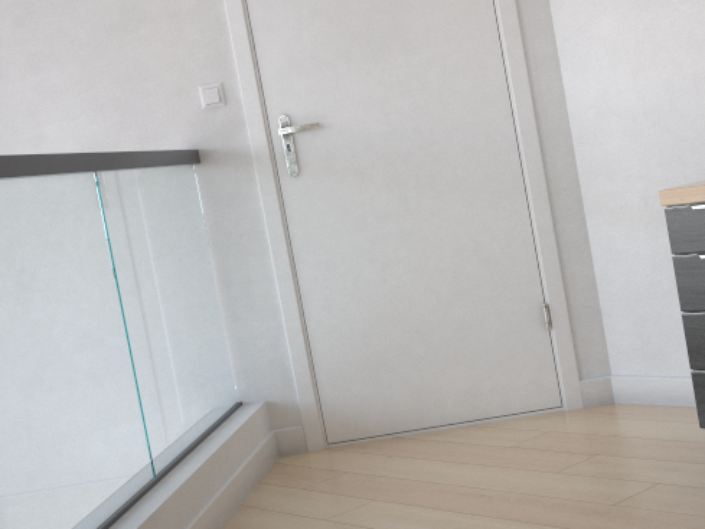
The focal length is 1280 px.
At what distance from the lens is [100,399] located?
3223 millimetres

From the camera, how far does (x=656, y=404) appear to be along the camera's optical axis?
13.7 feet

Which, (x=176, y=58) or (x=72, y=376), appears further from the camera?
(x=176, y=58)

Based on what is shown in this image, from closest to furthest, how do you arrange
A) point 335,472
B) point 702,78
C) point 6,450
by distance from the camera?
point 6,450 → point 702,78 → point 335,472

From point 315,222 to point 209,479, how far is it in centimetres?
108

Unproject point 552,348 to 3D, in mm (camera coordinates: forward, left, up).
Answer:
(4385, -693, -289)

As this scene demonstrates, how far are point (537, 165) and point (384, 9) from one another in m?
0.74

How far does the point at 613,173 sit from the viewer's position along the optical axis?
4152 mm

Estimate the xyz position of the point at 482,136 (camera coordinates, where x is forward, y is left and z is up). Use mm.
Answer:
(4308, -440, 435)

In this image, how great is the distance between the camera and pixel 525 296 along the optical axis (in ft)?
14.2

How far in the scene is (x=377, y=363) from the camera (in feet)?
14.6

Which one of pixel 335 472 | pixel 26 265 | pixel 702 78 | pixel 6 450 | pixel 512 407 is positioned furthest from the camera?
pixel 512 407

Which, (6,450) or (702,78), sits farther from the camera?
(702,78)

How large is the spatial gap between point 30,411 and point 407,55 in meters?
2.02

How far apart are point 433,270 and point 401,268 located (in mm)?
109

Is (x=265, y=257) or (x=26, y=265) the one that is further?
(x=265, y=257)

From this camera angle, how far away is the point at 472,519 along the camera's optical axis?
129 inches

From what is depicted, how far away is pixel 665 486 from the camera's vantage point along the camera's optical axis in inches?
128

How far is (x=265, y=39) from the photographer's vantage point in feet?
14.4

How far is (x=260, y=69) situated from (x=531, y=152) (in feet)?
3.17

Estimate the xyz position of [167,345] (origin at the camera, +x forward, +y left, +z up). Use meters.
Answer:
(3.83, 0.54, -0.24)

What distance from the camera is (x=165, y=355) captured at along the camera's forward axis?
12.4ft

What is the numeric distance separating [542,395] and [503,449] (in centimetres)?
45
